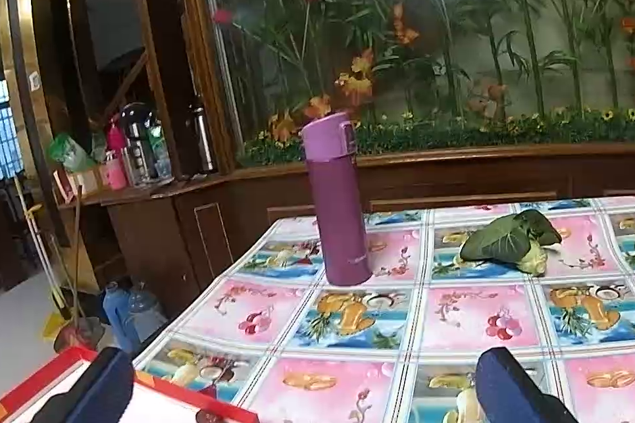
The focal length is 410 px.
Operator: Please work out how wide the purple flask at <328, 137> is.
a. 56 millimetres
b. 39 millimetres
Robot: a
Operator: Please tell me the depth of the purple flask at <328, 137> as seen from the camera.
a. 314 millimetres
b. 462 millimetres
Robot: b
